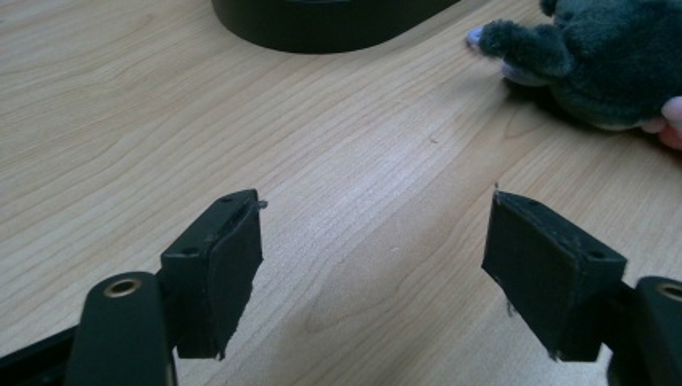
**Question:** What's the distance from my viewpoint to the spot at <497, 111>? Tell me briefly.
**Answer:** In this image, the depth of the spot at <497, 111> is roughly 18.0 centimetres.

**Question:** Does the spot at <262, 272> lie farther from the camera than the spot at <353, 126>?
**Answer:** No

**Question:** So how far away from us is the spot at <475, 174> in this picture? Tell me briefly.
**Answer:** The distance between the lens and the spot at <475, 174> is 15.8 centimetres.

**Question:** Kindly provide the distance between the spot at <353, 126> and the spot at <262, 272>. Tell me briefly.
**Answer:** The spot at <262, 272> lies at a distance from the spot at <353, 126> of about 8.4 centimetres.

